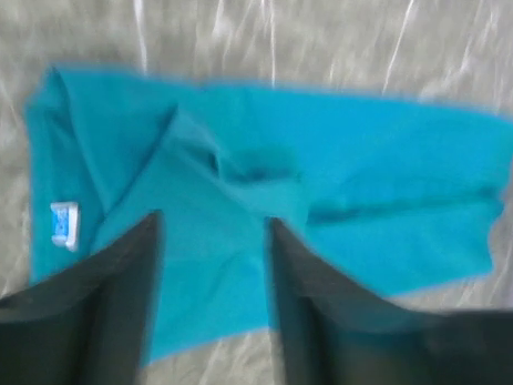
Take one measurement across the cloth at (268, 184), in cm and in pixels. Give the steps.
Real span ≈ 20.9 cm
Opposite edges: (255, 328), (278, 89)
Span in pixels = √((278 − 255)² + (328 − 89)²) = 240 px
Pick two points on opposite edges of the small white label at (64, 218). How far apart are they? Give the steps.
Real span ≈ 2.9 cm
Opposite edges: (64, 202), (64, 246)
Span in pixels = 246 − 202 = 44 px
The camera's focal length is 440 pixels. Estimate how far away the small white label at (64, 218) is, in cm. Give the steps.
Depth = focal length × real span ÷ span in pixels = 440 × 2.9 ÷ 44 = 29.0 cm
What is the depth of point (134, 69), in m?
0.284
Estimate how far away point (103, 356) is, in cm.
9.0
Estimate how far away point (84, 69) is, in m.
0.259
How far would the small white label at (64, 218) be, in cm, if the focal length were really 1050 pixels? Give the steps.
Depth = focal length × real span ÷ span in pixels = 1050 × 2.9 ÷ 44 = 69.2 cm
